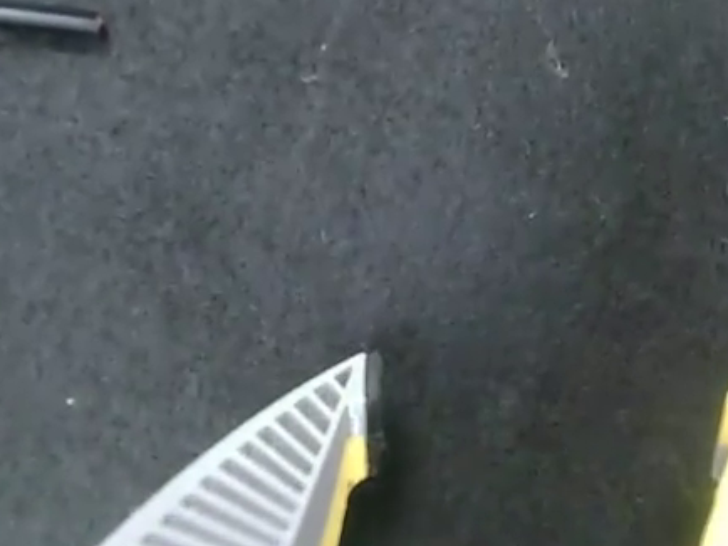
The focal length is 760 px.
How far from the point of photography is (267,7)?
0.145 metres

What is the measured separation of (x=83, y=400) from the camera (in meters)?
0.134

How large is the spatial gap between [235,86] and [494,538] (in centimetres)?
9.8

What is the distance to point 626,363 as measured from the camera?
0.499 ft

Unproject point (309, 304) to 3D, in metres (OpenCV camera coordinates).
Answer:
(-0.010, 0.006, 0.142)

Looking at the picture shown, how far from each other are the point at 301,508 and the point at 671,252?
0.328ft

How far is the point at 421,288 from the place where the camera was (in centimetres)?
14.6

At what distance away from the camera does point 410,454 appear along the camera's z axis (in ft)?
0.469

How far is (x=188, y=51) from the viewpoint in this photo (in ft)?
0.466

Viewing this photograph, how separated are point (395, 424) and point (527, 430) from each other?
0.087 ft

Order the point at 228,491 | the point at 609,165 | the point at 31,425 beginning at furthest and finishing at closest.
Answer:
the point at 609,165
the point at 31,425
the point at 228,491

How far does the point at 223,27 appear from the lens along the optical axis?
143mm

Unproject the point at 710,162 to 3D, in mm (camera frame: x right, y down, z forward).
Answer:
(74, -24, 159)

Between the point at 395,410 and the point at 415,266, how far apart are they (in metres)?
0.028

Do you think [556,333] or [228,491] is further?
[556,333]

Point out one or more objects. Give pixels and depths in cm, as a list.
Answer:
- black table [482,118]: 15.1 cm

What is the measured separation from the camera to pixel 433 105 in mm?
150
